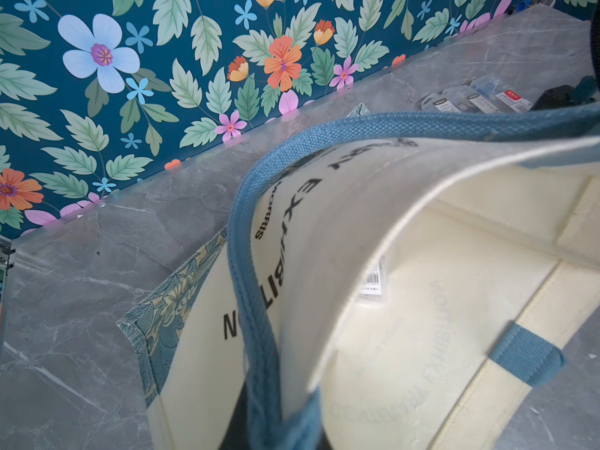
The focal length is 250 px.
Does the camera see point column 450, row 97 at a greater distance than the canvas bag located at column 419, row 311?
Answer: Yes
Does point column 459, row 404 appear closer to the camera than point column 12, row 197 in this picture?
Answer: Yes
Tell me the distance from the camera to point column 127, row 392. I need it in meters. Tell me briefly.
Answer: Looks like 0.295 meters.
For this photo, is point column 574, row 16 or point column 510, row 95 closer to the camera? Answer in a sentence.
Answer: The nearer one is point column 510, row 95.
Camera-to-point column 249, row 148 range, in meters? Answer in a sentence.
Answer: It's roughly 0.464 meters from the lens.
